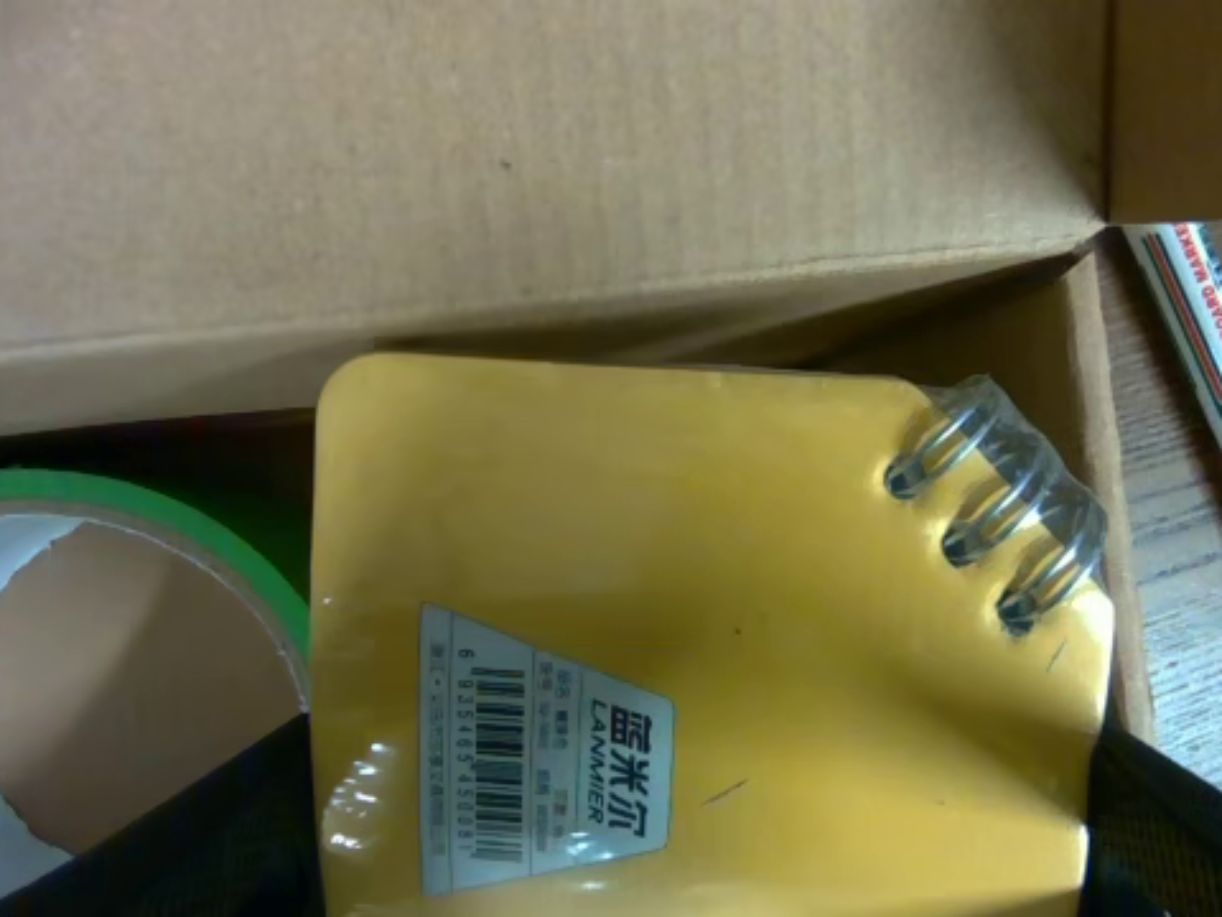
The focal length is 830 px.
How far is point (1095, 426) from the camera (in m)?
0.093
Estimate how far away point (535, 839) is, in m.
0.079
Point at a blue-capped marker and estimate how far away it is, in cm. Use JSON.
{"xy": [1172, 245], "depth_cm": 19.0}
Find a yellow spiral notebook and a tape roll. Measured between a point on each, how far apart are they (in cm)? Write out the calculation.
Yellow spiral notebook: pixel (714, 612), depth ≈ 7.7 cm
Tape roll: pixel (98, 625), depth ≈ 16.2 cm
Offset across the image ≈ 12.3 cm
Depth offset = 16.2 - 7.7 = 8.5 cm
Total distance = sqrt(offset across the image^2 + depth offset^2) = sqrt(12.3^2 + 8.5^2) = 15.0 cm
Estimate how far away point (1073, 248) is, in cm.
9.1
